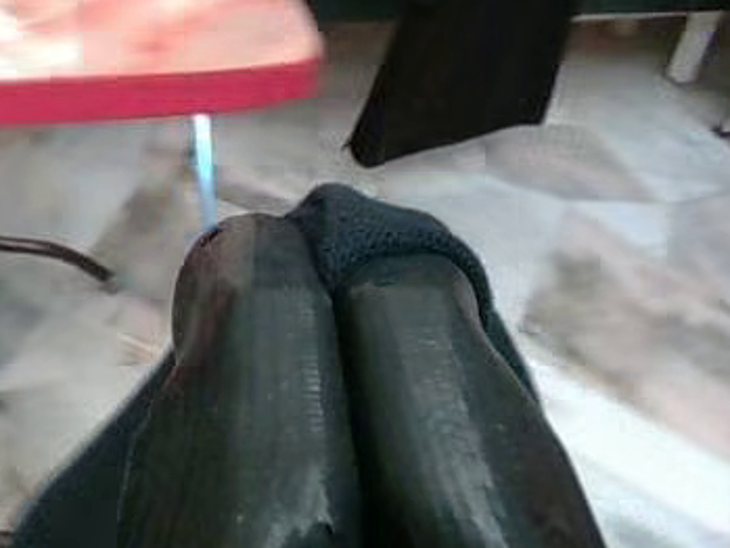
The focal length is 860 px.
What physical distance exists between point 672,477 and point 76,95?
983 mm

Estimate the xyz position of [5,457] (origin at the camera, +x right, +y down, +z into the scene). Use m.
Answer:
(-0.416, 0.213, 0.962)

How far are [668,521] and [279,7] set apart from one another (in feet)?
2.959

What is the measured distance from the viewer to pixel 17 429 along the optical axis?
99.1cm

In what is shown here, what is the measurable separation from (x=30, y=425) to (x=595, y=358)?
0.747 metres

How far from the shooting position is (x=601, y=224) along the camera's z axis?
4.795 ft

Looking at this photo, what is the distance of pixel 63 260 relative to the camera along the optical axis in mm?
1122

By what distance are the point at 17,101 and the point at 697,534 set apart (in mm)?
971

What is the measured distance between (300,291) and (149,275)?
1189mm

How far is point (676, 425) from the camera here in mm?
1153

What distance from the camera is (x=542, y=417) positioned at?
0.069m

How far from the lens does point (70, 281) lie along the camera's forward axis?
1.189 metres

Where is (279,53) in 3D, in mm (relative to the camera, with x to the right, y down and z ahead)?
(-31, -79, 298)

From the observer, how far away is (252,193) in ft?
4.589

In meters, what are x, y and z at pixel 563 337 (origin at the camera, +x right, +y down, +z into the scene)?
(0.273, 0.086, 1.247)

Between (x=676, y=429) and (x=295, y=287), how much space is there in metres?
1.159

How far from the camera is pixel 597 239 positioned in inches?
56.32

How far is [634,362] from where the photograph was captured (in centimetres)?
122.7
